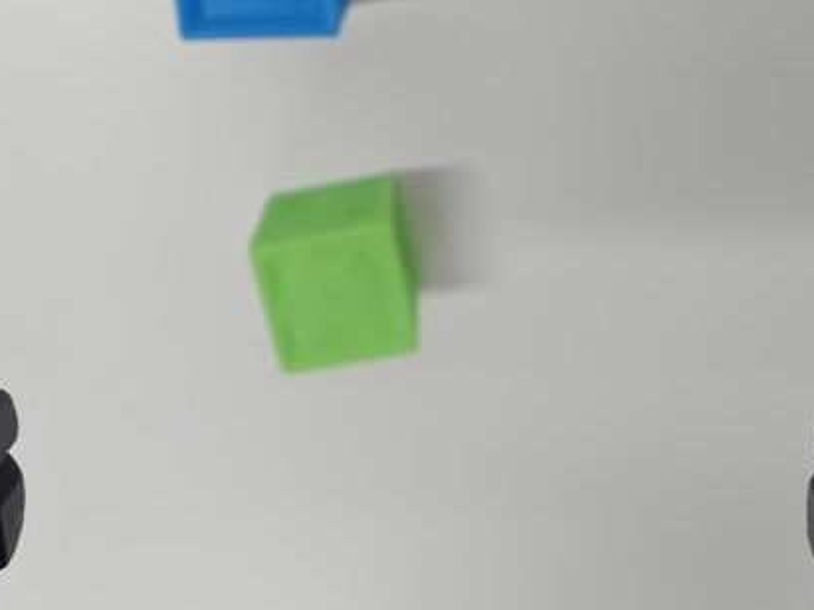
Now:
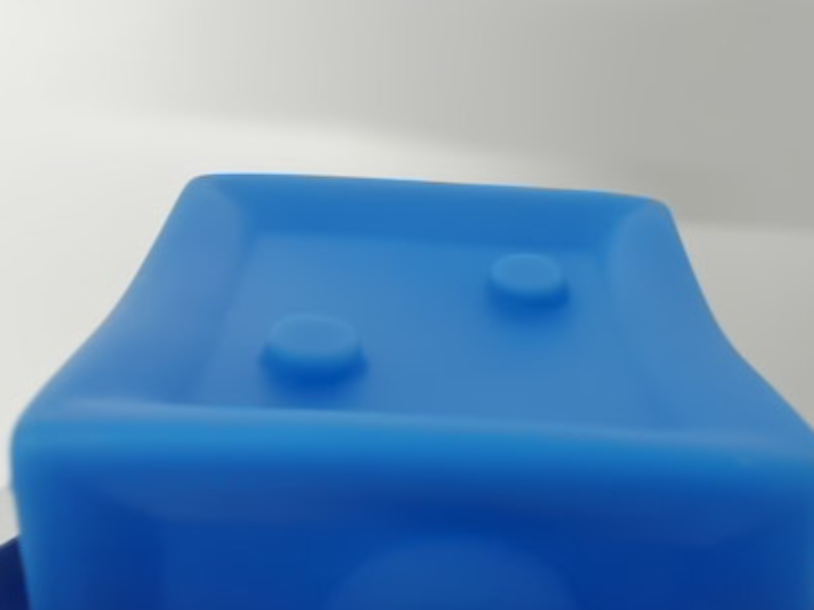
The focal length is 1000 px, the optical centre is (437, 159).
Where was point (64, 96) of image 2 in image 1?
[68, 9]
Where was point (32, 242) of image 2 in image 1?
[62, 103]
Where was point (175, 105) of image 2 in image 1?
[134, 7]
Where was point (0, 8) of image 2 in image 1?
out of view
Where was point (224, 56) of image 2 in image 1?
out of view
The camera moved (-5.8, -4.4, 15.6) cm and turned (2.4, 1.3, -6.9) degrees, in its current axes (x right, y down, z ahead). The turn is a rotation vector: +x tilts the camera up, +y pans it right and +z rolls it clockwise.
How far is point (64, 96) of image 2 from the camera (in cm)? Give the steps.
Match in image 1: (68, 9)
Lens distortion: small
Without the rotation = (68, 9) rotated by (-2.4, -1.3, 6.9) degrees = (63, 6)
Disparity in y = 6 - 96 = -90 px
Pixels from centre = 6 - 159 = -153 px
Depth = (focal length * move down - pixels from centre * move ahead) / disparity = (1000 * (-4.4) - (-153) * 15.6) / (-90) = (-4400 - (-2386.8)) / (-90) = -2013.2 / (-90) = 22.4 cm
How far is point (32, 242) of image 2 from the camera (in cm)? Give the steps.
Match in image 1: (62, 103)
Lens distortion: small
Without the rotation = (62, 103) rotated by (-2.4, -1.3, 6.9) degrees = (44, 98)
Disparity in y = 98 - 242 = -144 px
Pixels from centre = 98 - 159 = -61 px
Depth = (focal length * move down - pixels from centre * move ahead) / disparity = (1000 * (-4.4) - (-61) * 15.6) / (-144) = (-4400 - (-951.6)) / (-144) = -3448.4 / (-144) = 23.9 cm
